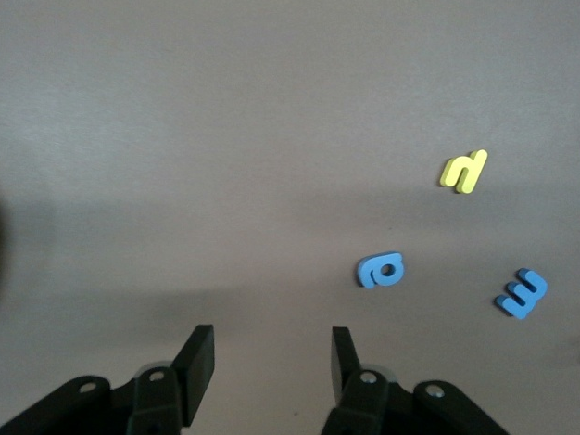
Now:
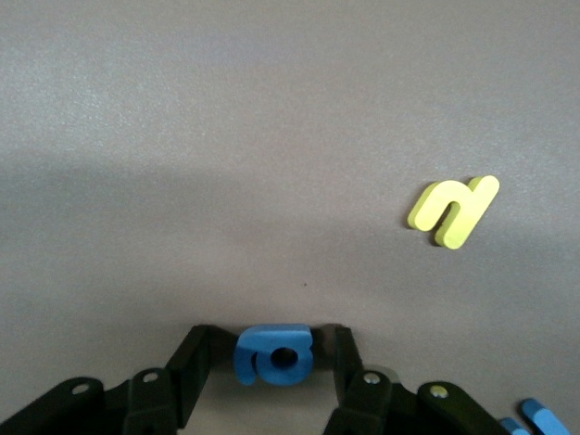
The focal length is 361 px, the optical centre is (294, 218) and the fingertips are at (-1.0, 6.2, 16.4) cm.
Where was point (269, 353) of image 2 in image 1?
[379, 269]
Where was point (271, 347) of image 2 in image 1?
[380, 265]
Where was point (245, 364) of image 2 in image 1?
[368, 277]
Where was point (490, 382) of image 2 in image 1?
[498, 264]
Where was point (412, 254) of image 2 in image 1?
[446, 200]
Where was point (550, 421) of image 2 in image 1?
[534, 277]
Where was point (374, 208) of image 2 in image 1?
[421, 178]
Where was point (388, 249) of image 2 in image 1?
[432, 200]
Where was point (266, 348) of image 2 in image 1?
[377, 266]
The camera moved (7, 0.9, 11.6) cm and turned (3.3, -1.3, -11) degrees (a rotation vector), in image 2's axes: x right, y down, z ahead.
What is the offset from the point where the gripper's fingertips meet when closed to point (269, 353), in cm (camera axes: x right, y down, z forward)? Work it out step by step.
Same point in image 1: (379, 269)
Lens distortion: small
Corrected for the turn = (379, 269) rotated by (-3.3, 1.3, 11) degrees = (375, 307)
Shift in x = 375 - 269 = 106 px
Pixels from centre = 375 - 294 = 81 px
Depth = (focal length × move right - pixels from centre × move ahead) / shift = (361 × 7 - 81 × 11.6) / 106 = (2527 - 939.6) / 106 = 1587.4 / 106 = 15.0 cm
Right of the camera = (x - centre x) × depth / focal length = (269 - 294) × 15.0 / 361 = -1.0 cm
Down from the camera = (y - centre y) × depth / focal length = (353 - 218) × 15.0 / 361 = 5.6 cm
Offset = (right, down, depth) - fingertips = (-1.0, 5.6, 15.0) - (-1.0, 6.2, 16.4) = (0.0, -0.6, -1.4) cm
Would the fingertips close on that exact spot? yes
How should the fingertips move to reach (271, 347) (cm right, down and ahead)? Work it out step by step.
Same point in image 1: (380, 265)
Lens distortion: small
Corrected for the turn = (380, 265) rotated by (-3.3, 1.3, 11) degrees = (377, 303)
Shift in x = 377 - 271 = 106 px
Pixels from centre = 377 - 294 = 83 px
Depth = (focal length × move right - pixels from centre × move ahead) / shift = (361 × 7 - 83 × 11.6) / 106 = (2527 - 962.8) / 106 = 1564.2 / 106 = 14.8 cm
Right of the camera = (x - centre x) × depth / focal length = (271 - 294) × 14.8 / 361 = -0.9 cm
Down from the camera = (y - centre y) × depth / focal length = (347 - 218) × 14.8 / 361 = 5.3 cm
Offset = (right, down, depth) - fingertips = (-0.9, 5.3, 14.8) - (-1.0, 6.2, 16.4) = (0.1, -0.9, -1.6) cm
Would the fingertips close on that exact spot? maybe
